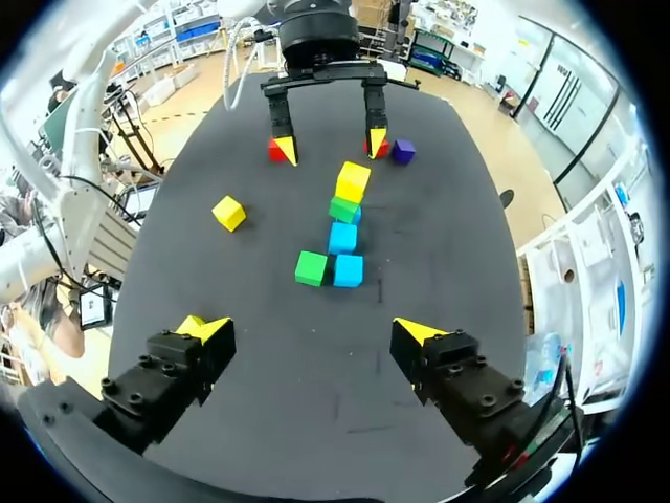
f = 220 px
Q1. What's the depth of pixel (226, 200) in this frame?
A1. 27.4cm.

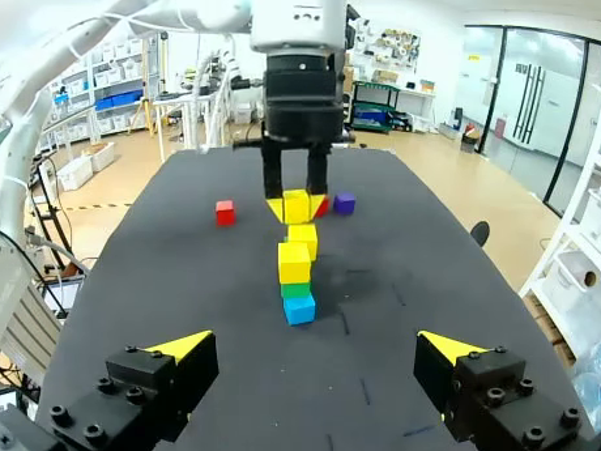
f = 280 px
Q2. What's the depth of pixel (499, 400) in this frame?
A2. 4.5cm.

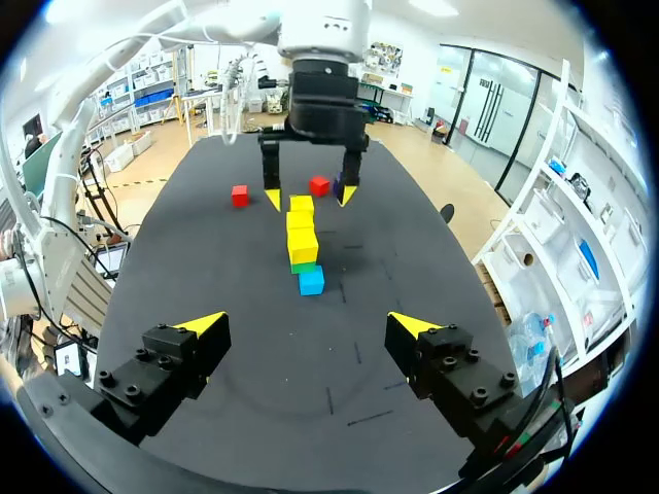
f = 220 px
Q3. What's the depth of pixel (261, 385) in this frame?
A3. 20.5cm.

